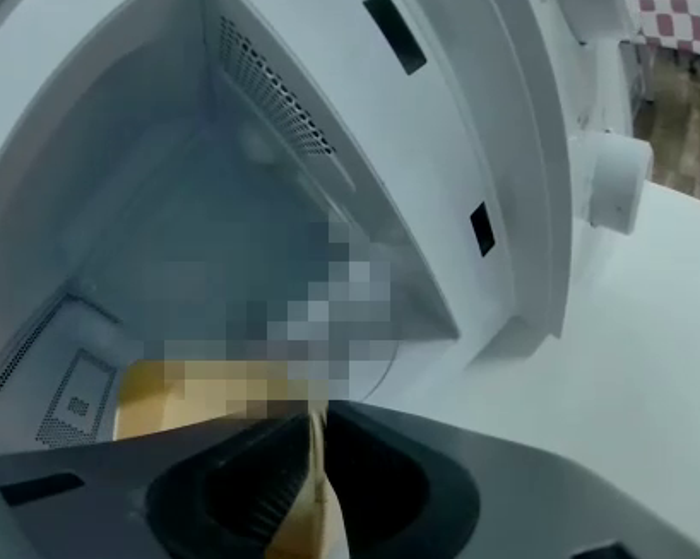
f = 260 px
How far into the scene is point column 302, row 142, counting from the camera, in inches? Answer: Looks like 3.8 in.
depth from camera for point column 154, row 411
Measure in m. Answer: The camera is 0.129 m from point column 154, row 411.
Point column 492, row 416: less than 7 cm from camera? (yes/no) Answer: No.
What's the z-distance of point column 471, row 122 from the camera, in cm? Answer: Depth: 7.7 cm.
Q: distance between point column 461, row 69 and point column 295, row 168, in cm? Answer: Around 10.0 cm, point to point.
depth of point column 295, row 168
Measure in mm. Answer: The camera is 139 mm from point column 295, row 168.
